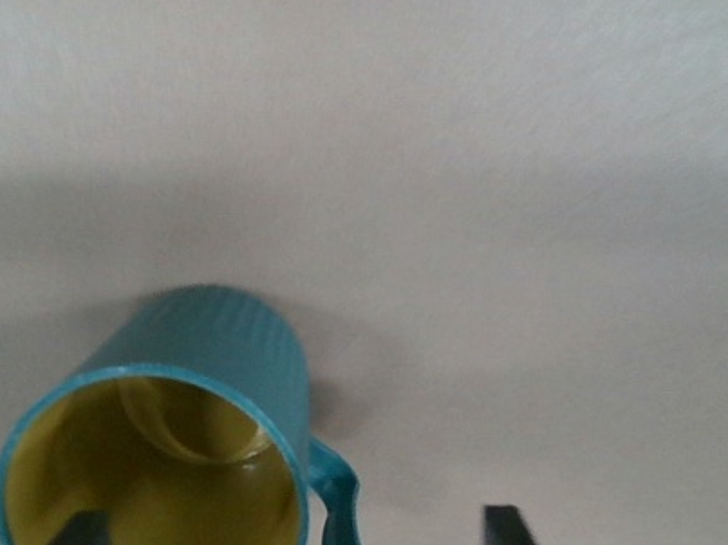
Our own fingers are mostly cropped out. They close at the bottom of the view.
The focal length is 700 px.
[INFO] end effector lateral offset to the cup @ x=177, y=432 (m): left: 0.050
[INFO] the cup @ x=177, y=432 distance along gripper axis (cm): 9.7
